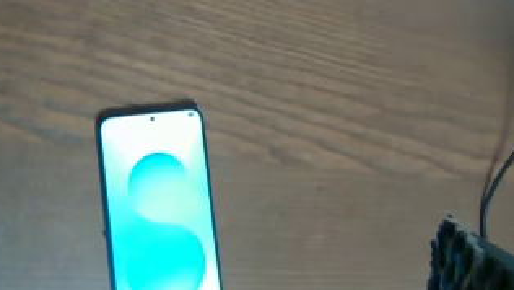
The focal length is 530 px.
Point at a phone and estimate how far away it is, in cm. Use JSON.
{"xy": [156, 188], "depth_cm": 35.1}
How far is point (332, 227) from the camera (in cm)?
41.4
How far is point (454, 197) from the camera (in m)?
0.473
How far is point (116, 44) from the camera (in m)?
0.361
